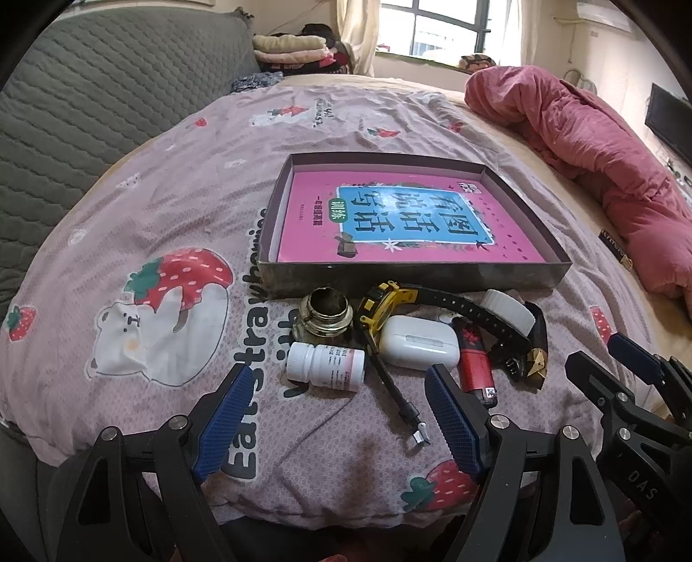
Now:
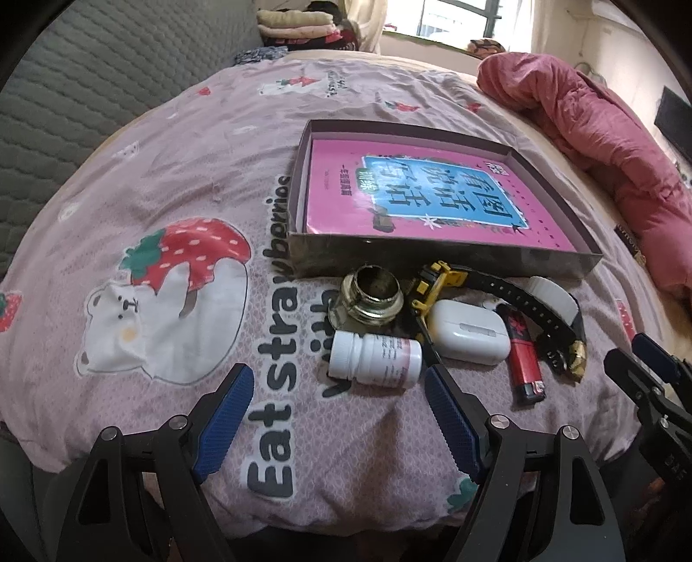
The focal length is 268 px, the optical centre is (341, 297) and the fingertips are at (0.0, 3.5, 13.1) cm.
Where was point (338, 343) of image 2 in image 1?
[293, 352]
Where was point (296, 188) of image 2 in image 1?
[270, 221]
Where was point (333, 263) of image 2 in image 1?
[296, 286]
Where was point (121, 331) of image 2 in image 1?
[125, 342]
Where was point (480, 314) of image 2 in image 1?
[429, 327]
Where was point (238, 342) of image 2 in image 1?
[218, 351]
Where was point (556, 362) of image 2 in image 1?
[514, 370]
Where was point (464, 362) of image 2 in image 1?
[413, 369]
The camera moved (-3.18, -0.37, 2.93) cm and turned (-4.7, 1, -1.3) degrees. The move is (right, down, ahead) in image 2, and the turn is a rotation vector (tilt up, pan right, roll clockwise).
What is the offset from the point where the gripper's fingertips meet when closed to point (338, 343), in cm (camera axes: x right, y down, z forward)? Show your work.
In image 1: (293, 352)
Lens distortion: small
Corrected for the turn = (293, 352) rotated by (4.7, -1, 1.3) degrees = (288, 328)
Disparity in x = 288 − 338 = -50 px
Pixels from centre = 288 − 341 = -53 px
Depth = (focal length × move right − pixels from centre × move ahead) ÷ disparity = (268 × (-3.18) − (-53) × 2.93) ÷ (-50) = (-852.24 − (-155.29)) ÷ (-50) = -696.95 ÷ (-50) = 13.9 cm
Right of the camera = (x − centre x) × depth ÷ focal length = (338 − 341) × 13.9 ÷ 268 = -0.2 cm
Down from the camera = (y − centre y) × depth ÷ focal length = (343 − 297) × 13.9 ÷ 268 = 2.4 cm
Offset = (right, down, depth) − fingertips = (-0.2, 2.4, 13.9) − (0.0, 3.5, 13.1) = (-0.2, -1.1, 0.8) cm
Between the fingers? maybe
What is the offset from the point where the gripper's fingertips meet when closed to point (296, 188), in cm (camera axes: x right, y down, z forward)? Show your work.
In image 1: (270, 221)
Lens distortion: small
Corrected for the turn = (270, 221) rotated by (4.7, -1, 1.3) degrees = (265, 194)
Disparity in x = 265 − 296 = -31 px
Pixels from centre = 265 − 341 = -76 px
Depth = (focal length × move right − pixels from centre × move ahead) ÷ disparity = (268 × (-3.18) − (-76) × 2.93) ÷ (-31) = (-852.24 − (-222.68)) ÷ (-31) = -629.56 ÷ (-31) = 20.3 cm
Right of the camera ≈ -3.7 cm
Down from the camera ≈ -8.9 cm
Offset = (right, down, depth) − fingertips = (-3.7, -8.9, 20.3) − (0.0, 3.5, 13.1) = (-3.7, -12.4, 7.2) cm
Between the fingers? no
